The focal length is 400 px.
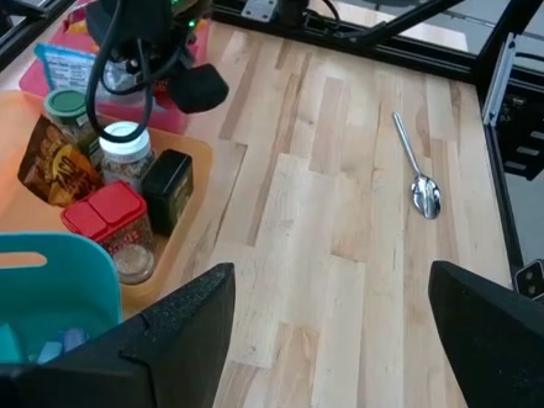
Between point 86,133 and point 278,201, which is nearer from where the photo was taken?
point 86,133

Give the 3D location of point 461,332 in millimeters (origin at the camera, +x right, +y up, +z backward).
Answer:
(43, -29, -87)

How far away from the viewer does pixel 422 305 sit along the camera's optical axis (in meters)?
0.44

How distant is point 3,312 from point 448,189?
0.54m

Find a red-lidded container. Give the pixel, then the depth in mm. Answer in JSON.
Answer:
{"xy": [112, 217], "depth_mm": 368}

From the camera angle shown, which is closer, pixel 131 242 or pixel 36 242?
pixel 36 242

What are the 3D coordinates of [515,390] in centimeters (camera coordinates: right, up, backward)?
(4.4, -3.4, -6.9)

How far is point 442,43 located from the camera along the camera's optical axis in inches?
30.09

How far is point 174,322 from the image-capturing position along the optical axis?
0.07 m

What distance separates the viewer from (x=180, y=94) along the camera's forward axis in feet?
1.39

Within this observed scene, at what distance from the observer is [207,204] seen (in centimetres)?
49.1

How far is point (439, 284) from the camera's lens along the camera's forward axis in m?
0.10

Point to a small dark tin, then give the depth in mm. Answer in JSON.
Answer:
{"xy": [168, 187], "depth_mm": 395}

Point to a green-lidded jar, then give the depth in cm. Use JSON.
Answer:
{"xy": [67, 110], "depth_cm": 40.5}

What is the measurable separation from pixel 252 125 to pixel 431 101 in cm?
31.9

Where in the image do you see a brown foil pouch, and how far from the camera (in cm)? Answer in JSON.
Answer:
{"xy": [54, 171], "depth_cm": 39.0}

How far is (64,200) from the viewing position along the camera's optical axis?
40.8cm

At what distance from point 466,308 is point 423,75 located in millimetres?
716

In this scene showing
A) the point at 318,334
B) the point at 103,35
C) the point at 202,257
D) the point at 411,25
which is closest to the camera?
the point at 103,35

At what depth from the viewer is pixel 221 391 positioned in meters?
0.37

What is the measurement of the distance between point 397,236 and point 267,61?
1.226ft

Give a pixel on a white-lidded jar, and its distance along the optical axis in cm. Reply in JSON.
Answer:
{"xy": [123, 149], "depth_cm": 38.4}
